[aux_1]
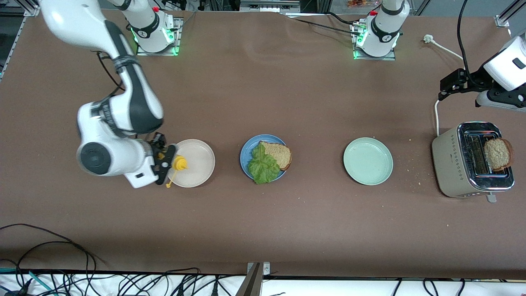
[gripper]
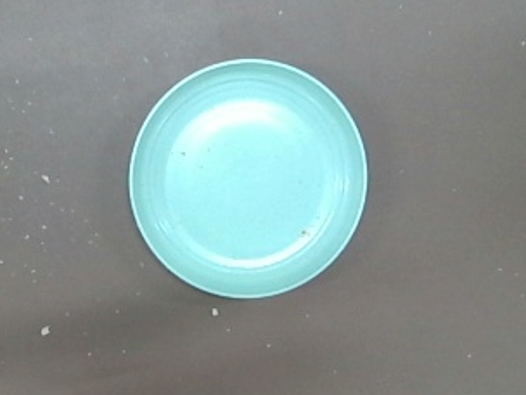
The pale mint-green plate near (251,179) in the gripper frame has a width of 200 millimetres.
